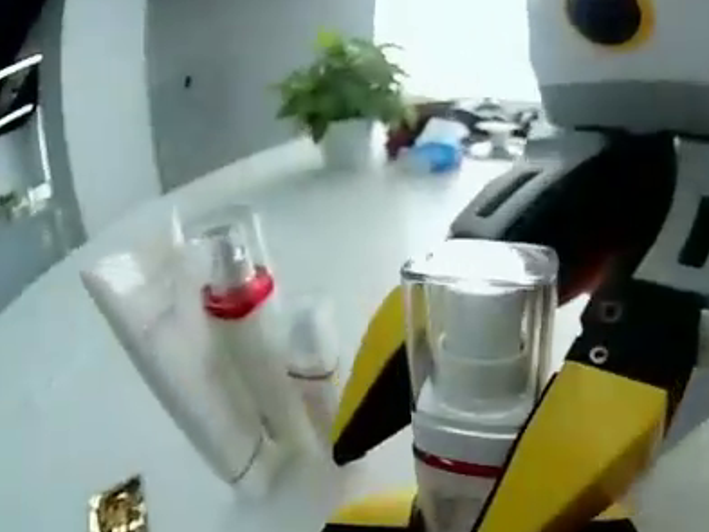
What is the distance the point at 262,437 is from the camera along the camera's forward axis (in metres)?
0.229

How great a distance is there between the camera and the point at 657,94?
0.244ft

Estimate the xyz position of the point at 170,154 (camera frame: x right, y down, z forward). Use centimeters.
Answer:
(-161.3, -97.1, 290.4)

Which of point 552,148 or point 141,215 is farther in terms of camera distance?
point 141,215

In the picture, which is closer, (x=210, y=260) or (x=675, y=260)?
(x=675, y=260)

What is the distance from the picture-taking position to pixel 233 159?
2810 millimetres

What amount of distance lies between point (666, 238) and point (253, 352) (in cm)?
19.6

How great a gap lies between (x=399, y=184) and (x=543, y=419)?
76.1 centimetres

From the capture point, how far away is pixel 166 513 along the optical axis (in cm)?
21.1

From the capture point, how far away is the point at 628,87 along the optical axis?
8.1 centimetres

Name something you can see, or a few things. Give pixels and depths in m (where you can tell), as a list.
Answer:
- potted plant [340, 89]: 0.851 m
- white tube [174, 359]: 0.162 m
- red-collared pump bottle [237, 332]: 0.197 m
- clear-capped pump bottle [471, 404]
- small gold packet [119, 513]
- white tabletop [29, 404]

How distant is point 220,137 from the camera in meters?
2.744

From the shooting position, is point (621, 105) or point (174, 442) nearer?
point (621, 105)

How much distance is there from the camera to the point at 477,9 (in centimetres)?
175.0

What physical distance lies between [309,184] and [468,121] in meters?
0.618

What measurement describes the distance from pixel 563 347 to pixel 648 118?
26.6cm

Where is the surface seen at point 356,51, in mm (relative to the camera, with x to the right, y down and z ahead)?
(-32, -548, 877)

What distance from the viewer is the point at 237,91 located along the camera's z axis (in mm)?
2532
